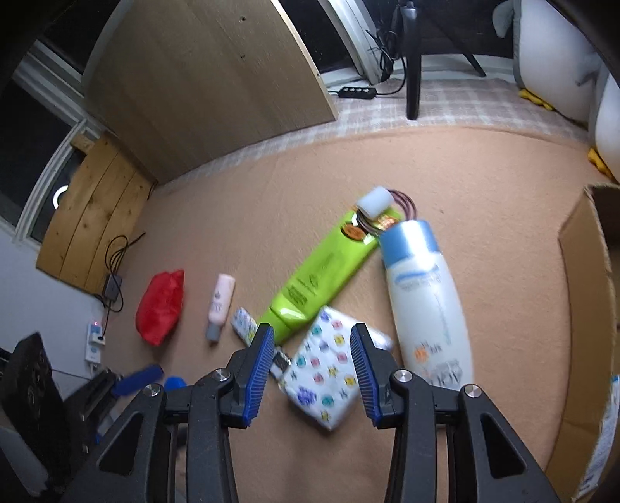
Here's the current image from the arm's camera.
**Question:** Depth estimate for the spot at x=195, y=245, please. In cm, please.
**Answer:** Approximately 33.6 centimetres.

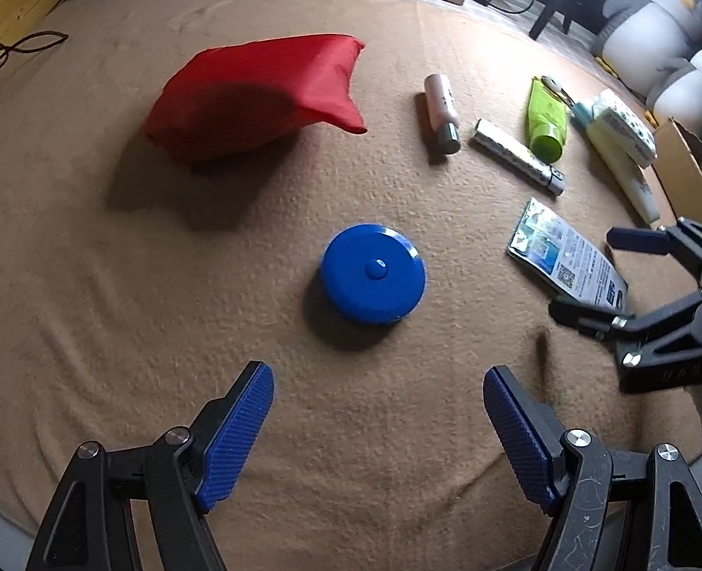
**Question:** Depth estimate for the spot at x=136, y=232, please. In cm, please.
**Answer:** Approximately 16.3 centimetres.

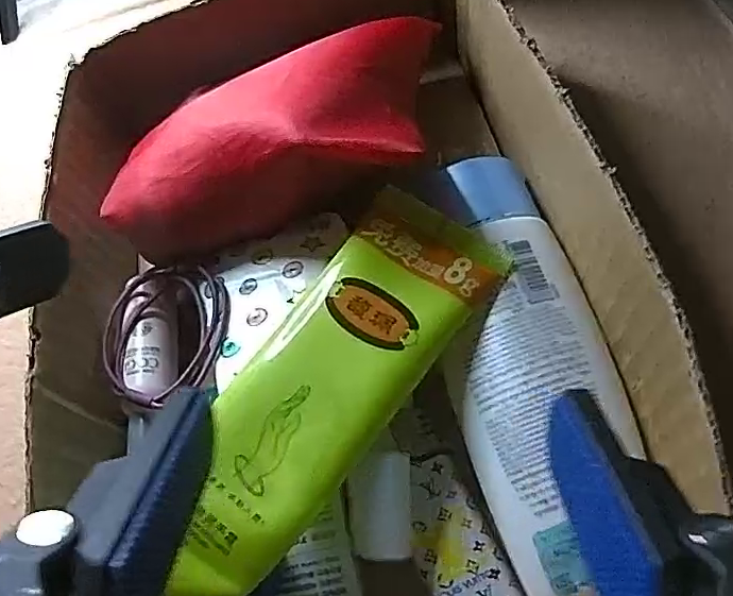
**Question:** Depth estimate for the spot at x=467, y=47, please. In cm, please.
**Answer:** Approximately 24.9 centimetres.

